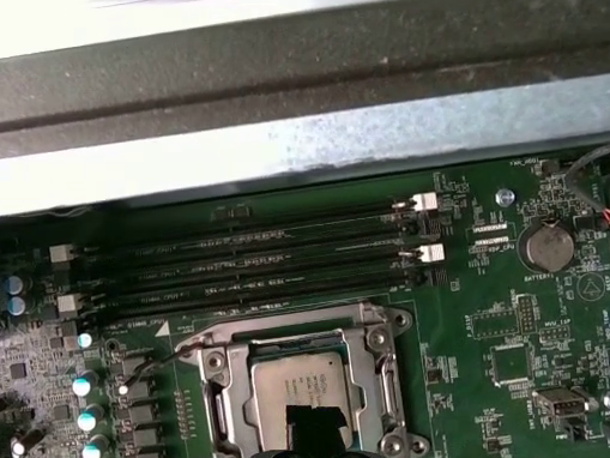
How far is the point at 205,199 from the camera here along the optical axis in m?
0.202

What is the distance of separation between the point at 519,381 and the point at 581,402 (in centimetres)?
2.4

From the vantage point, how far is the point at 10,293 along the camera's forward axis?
19.1cm

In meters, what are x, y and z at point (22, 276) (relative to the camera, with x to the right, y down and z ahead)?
(-0.123, 0.021, 0.198)

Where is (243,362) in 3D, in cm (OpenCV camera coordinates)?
(-2.6, 5.6, 19.7)

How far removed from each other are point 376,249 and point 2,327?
16.6 cm

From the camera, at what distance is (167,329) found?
203 mm

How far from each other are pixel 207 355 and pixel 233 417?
0.028 meters

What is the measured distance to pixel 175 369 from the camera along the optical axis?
0.666 ft

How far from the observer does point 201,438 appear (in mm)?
204

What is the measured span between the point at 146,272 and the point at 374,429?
0.117 metres

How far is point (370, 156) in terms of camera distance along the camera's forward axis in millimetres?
57

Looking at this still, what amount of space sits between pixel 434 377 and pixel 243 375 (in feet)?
0.271

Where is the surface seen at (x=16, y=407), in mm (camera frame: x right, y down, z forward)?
(-127, 78, 200)

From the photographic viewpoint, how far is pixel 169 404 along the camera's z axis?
0.667 feet

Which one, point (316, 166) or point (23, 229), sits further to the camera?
point (23, 229)

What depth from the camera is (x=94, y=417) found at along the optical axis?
0.194 metres

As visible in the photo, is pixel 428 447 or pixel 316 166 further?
pixel 428 447

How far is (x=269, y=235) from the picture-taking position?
0.665ft

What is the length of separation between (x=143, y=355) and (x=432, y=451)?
132mm
